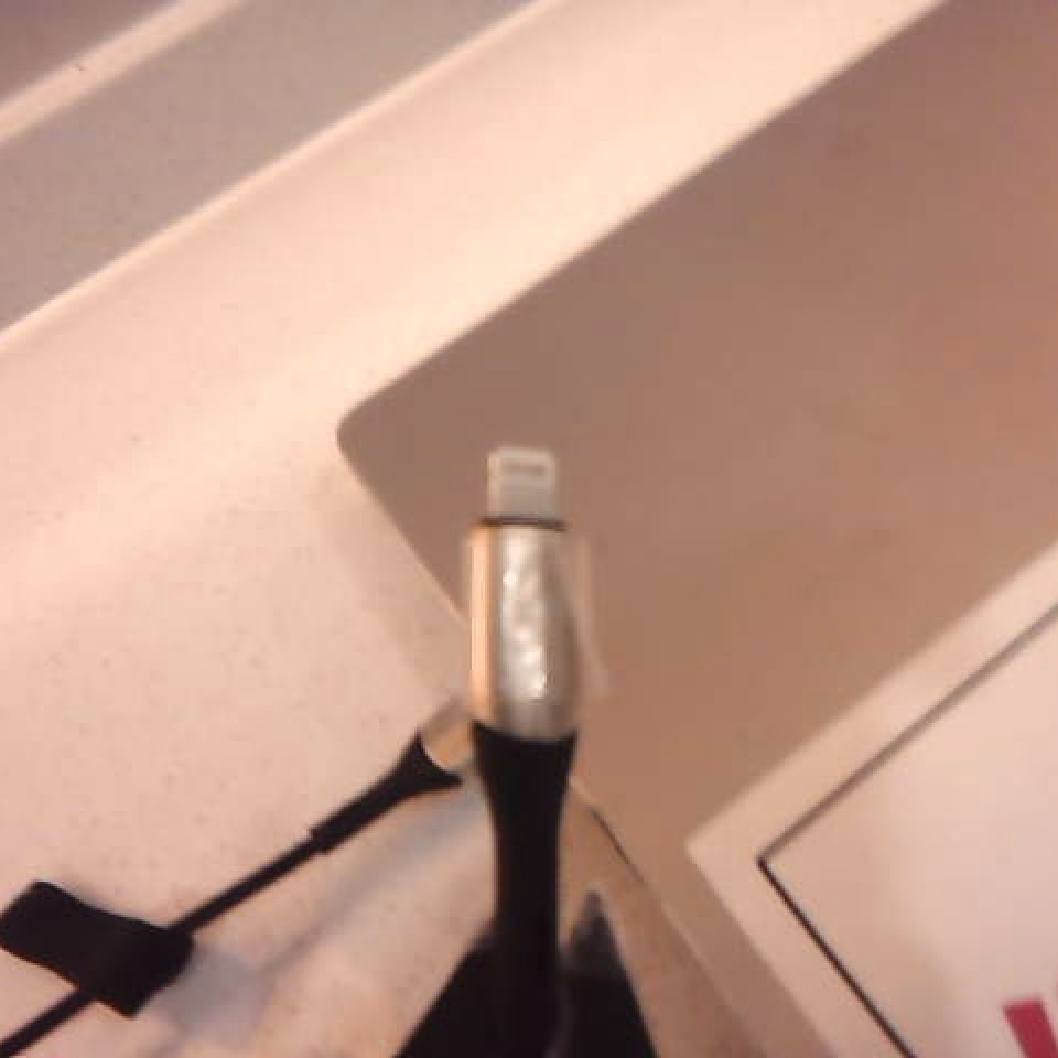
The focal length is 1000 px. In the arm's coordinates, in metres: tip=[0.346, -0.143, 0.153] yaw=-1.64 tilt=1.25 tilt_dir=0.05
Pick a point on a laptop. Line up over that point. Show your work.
Laptop: pixel (1010, 276)
Going straight down, the gripper lands at: (546, 932)
Gap right in the picture ≈ 0.069 m
Gap up in the picture ≈ 0.133 m
Picture right, in the arm's axes = (cos(yaw), sin(yaw)) = (cos(-1.64), sin(-1.64)) = (-0.069, -0.998)
Picture up, in the arm's axes = (-sin(yaw), cos(yaw)) = (0.998, -0.069)
Move = gap right × picture right + gap up × picture up = 0.069 × (-0.069, -0.998) + 0.133 × (0.998, -0.069) = (0.128, -0.078) m
Goal = tip + move = (0.346, -0.143) + (0.128, -0.078) = (0.474, -0.221) m
Distance to move = √(0.128² + (-0.078)²) = 0.150 m
Lined up to begin with (within 0.02 m)? 0.150 ≥ 0.02, so no
